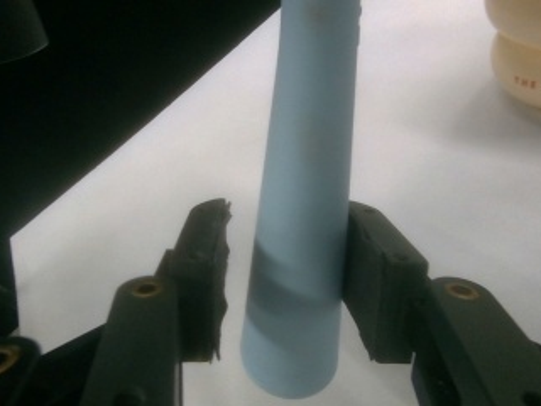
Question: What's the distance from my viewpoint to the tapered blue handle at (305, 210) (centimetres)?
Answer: 8.9

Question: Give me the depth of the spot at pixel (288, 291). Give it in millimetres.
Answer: 90

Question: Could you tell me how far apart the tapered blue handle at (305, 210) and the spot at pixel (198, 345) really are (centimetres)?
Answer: 3.9

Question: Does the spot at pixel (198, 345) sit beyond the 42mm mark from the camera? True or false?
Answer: True

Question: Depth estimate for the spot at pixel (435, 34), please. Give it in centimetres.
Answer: 28.8

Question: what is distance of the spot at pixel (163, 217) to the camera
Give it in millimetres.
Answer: 287

